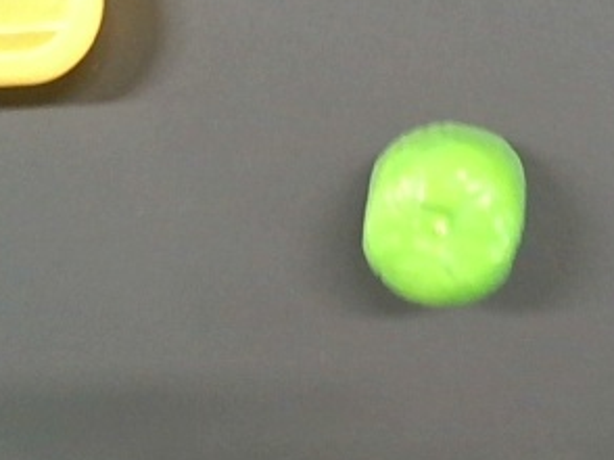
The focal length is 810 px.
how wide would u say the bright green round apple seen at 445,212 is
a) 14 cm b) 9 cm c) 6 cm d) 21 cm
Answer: c)
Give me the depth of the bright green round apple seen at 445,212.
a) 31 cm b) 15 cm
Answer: a)
